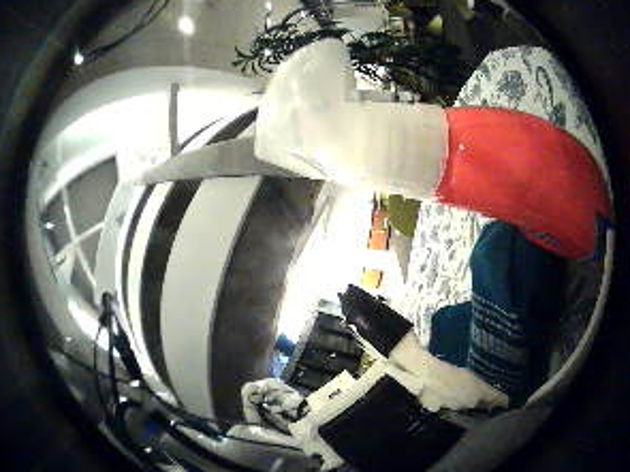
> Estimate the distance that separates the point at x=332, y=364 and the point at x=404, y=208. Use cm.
389.5 centimeters
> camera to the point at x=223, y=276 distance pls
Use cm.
176.7 centimeters
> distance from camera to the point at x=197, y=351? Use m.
1.549 meters
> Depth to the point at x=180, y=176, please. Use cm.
242.1 centimeters
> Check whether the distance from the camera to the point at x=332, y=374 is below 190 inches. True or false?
True
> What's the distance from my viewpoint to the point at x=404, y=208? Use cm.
126.4 centimeters
